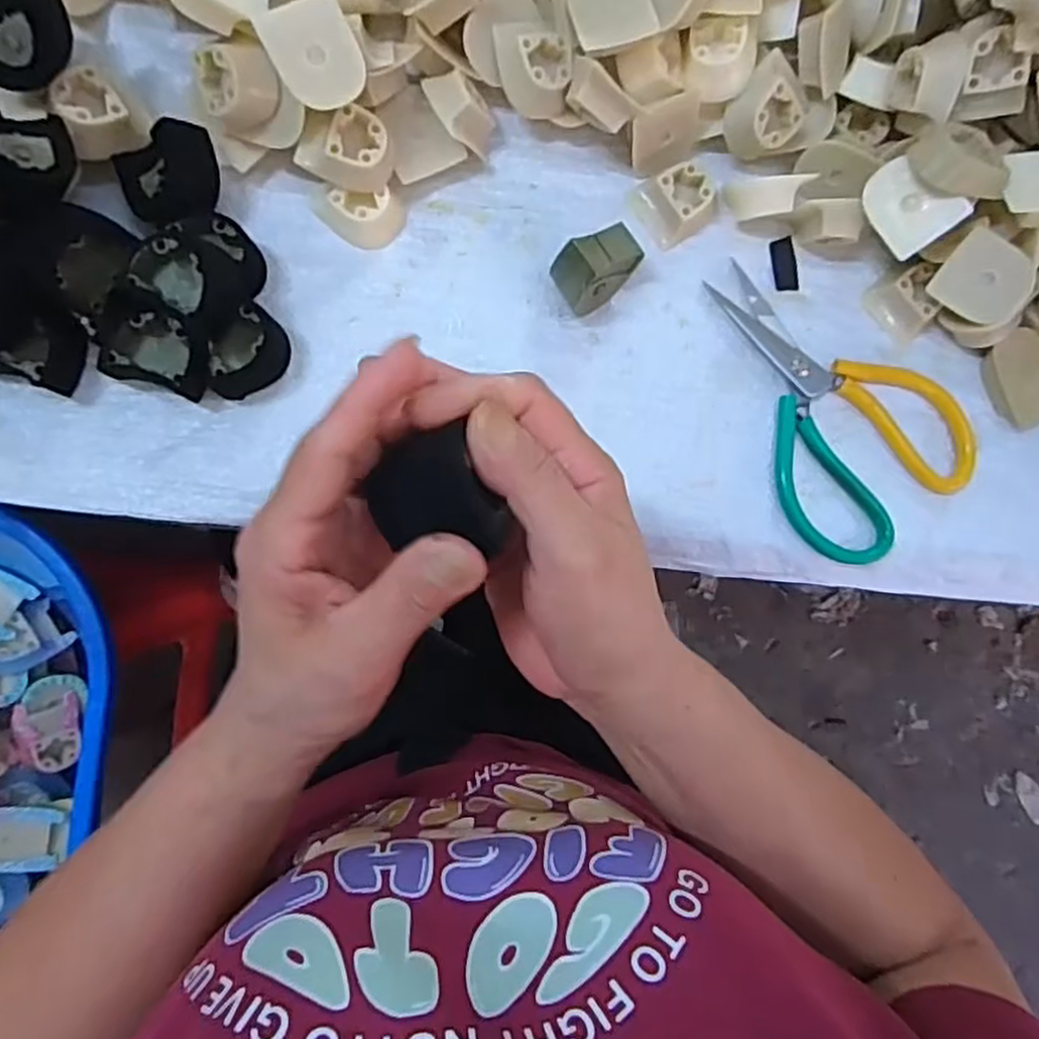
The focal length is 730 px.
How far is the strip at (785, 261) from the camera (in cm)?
45.1
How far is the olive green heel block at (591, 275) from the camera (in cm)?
41.8
